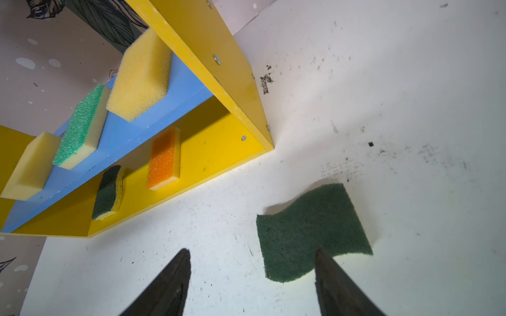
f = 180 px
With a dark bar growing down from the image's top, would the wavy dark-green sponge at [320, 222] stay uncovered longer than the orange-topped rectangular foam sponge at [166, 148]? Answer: yes
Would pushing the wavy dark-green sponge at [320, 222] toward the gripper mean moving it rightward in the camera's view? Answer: no
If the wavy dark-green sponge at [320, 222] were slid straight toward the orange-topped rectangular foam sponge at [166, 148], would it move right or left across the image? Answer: left
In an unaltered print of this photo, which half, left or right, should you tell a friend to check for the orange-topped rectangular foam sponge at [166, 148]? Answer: left
